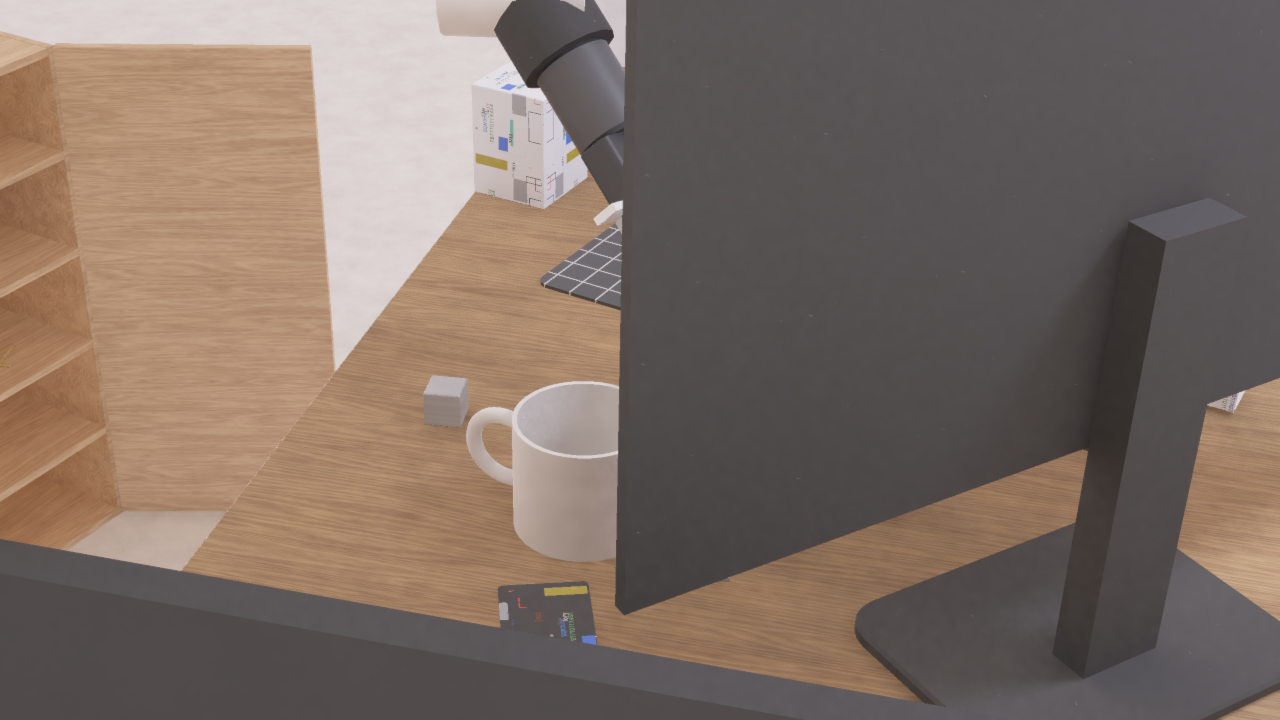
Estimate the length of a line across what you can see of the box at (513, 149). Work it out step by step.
True size ≈ 11.9 cm
Opposite edges: (473, 83), (547, 206)
Size in pixels = sqrt((547 - 473)^2 + (206 - 83)^2) = 144 px
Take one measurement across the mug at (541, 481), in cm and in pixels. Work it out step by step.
True size ≈ 10.3 cm
Opposite edges: (540, 552), (543, 388)
Size in pixels = sqrt((543 - 540)^2 + (552 - 388)^2) = 164 px
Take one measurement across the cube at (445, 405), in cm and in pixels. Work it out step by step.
True size ≈ 3.2 cm
Opposite edges: (443, 425), (448, 377)
Size in pixels = sqrt((448 - 443)^2 + (425 - 377)^2) = 48 px
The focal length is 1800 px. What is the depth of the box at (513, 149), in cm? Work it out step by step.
Distance = focal length * true size / size in pixels = 1800 * 11.9 / 144 = 148.8 cm
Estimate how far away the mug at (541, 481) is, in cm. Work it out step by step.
Distance = focal length * true size / size in pixels = 1800 * 10.3 / 164 = 113.0 cm
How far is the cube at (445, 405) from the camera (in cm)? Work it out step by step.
Distance = focal length * true size / size in pixels = 1800 * 3.2 / 48 = 120.0 cm
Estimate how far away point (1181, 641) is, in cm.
102.5
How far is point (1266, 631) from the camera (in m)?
1.034
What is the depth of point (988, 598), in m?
1.055
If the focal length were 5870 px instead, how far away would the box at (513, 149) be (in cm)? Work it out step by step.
Distance = focal length * true size / size in pixels = 5870 * 11.9 / 144 = 485.1 cm
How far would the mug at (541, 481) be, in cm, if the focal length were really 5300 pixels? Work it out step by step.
Distance = focal length * true size / size in pixels = 5300 * 10.3 / 164 = 332.9 cm
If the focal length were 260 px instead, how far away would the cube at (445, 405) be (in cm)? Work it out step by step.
Distance = focal length * true size / size in pixels = 260 * 3.2 / 48 = 17.3 cm
